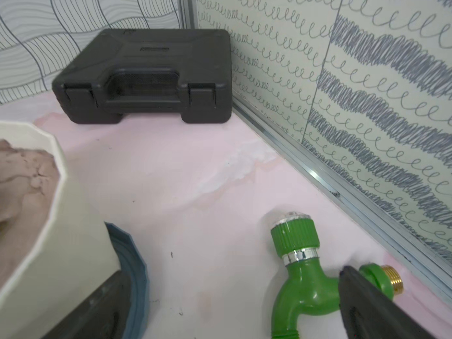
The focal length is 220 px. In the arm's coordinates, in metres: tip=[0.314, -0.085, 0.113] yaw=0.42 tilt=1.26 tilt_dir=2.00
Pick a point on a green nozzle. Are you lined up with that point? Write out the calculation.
Green nozzle: pixel (309, 292)
Spot straight below the gripper: (232, 327)
Error right in the image ≈ 0.057 m
Error up in the image ≈ 0.017 m
Image right, in the arm's axes = (cos(yaw), sin(yaw)) = (cos(0.42), sin(0.42)) = (0.913, 0.408)
Image up, in the arm's axes = (-sin(yaw), cos(yaw)) = (-0.408, 0.913)
Move = error right × image right + error up × image up = 0.057 × (0.913, 0.408) + 0.017 × (-0.408, 0.913) = (0.045, 0.039) m
New position = tip + move = (0.314, -0.085) + (0.045, 0.039) = (0.359, -0.046) m
Distance to move = √(0.045² + 0.039²) = 0.060 m
Lined up (within 0.02 m)? 0.060 ≥ 0.02, so no
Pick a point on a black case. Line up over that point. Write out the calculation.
Black case: pixel (138, 70)
Spot straight below the gripper: (232, 327)
Error right in the image ≈ -0.132 m
Error up in the image ≈ 0.254 m
Image right, in the arm's axes = (cos(yaw), sin(yaw)) = (cos(0.42), sin(0.42)) = (0.913, 0.408)
Image up, in the arm's axes = (-sin(yaw), cos(yaw)) = (-0.408, 0.913)
Move = error right × image right + error up × image up = -0.132 × (0.913, 0.408) + 0.254 × (-0.408, 0.913) = (-0.224, 0.178) m
New position = tip + move = (0.314, -0.085) + (-0.224, 0.178) = (0.090, 0.093) m
Distance to move = √((-0.224)² + 0.178²) = 0.286 m
Already lined up (within 0.02 m)? 0.286 ≥ 0.02, so no
